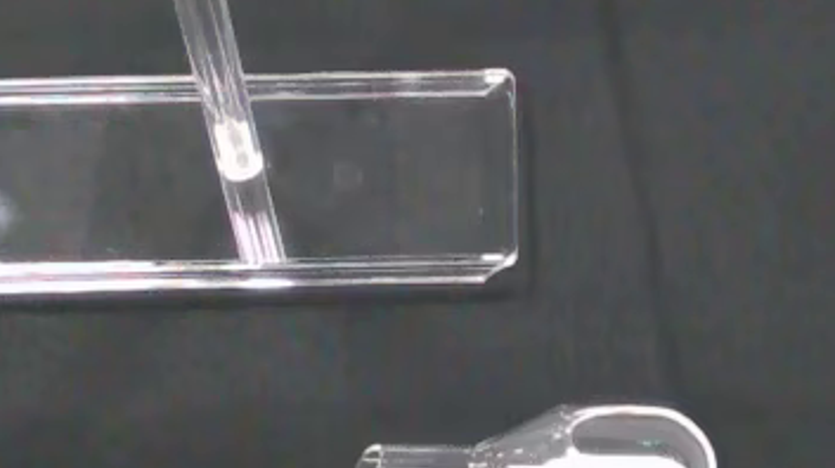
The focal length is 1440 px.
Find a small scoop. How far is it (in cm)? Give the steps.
Location: (587, 466)
Endpoints: (358, 466), (715, 466)
Span in pixels = 715 - 358 = 357 px
True span ~ 10.7 cm
Depth = focal length * true span / span in pixels = 1440 * 10.7 / 357 = 43.2 cm
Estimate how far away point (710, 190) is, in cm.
51.7
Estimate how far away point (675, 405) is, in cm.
45.6
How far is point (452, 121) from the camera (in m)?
0.54
